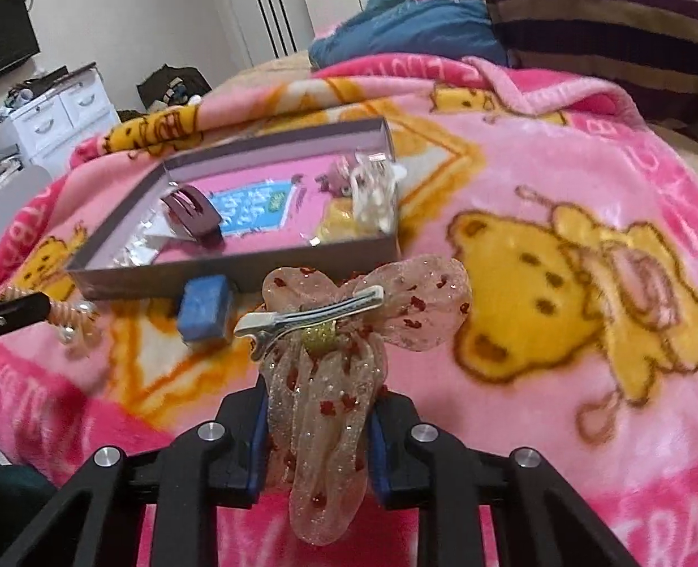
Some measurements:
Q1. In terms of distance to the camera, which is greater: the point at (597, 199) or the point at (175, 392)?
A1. Between the point at (597, 199) and the point at (175, 392), the greater distance from the camera belongs to the point at (597, 199).

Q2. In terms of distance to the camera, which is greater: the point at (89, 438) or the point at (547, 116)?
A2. Between the point at (89, 438) and the point at (547, 116), the greater distance from the camera belongs to the point at (547, 116).

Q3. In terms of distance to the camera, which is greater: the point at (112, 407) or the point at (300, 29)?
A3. Between the point at (112, 407) and the point at (300, 29), the greater distance from the camera belongs to the point at (300, 29).

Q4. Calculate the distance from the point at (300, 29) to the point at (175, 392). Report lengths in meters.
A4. The straight-line distance between the point at (300, 29) and the point at (175, 392) is 3.329 meters.

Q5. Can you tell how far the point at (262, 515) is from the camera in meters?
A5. The z-distance from the camera to the point at (262, 515) is 0.134 meters.

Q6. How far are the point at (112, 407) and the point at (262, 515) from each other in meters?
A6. From the point at (112, 407) to the point at (262, 515) it is 0.130 meters.

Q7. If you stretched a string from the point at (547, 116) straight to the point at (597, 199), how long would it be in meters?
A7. The point at (597, 199) lies at a distance from the point at (547, 116) of about 0.220 meters.

